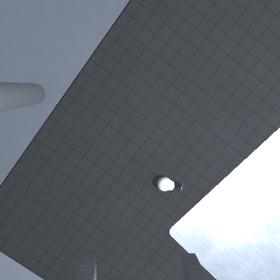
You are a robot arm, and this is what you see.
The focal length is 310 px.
the spot at pixel 142,12 range from camera: 0.42 m.
the bulb located at 168,184 depth estimate: 0.44 m.
Euclidean distance the bulb located at 168,184 to the spot at pixel 29,206: 0.21 m.
sensor-to-spot at pixel 203,2 distance: 0.42 m.
the spot at pixel 109,165 z distance from camera: 0.45 m.
the spot at pixel 262,260 vs the spot at pixel 110,34 farther: The spot at pixel 262,260.
d(the spot at pixel 110,34, the spot at pixel 262,260): 0.40 m.
